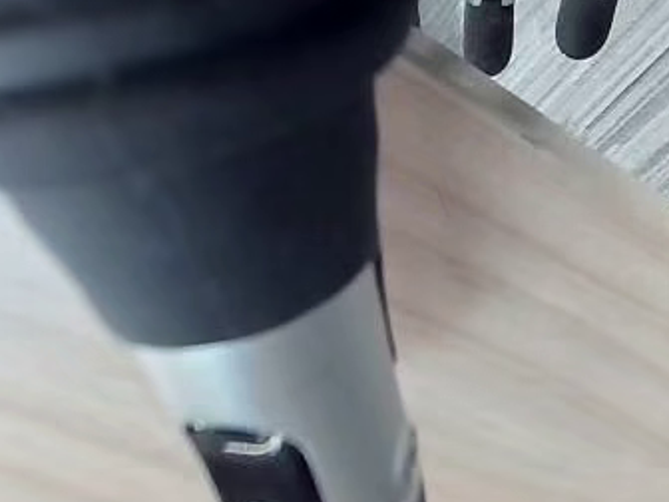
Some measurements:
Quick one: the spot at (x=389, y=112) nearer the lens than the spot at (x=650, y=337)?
yep
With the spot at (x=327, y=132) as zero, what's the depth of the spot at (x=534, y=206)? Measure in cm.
around 5.2 cm
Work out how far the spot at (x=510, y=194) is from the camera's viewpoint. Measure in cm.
around 11.1 cm
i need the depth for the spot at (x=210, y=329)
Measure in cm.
around 6.5 cm
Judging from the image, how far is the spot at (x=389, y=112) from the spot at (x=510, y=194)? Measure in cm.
around 2.9 cm
